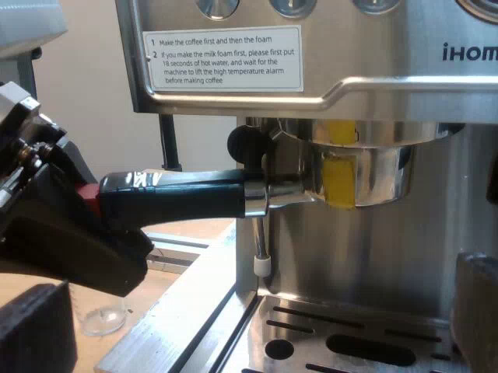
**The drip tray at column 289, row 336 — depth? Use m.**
0.325

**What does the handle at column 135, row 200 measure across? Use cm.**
2.5

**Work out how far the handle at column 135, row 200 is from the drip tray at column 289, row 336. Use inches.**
6.0

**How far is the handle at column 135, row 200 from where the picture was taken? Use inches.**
9.3

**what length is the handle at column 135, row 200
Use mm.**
71

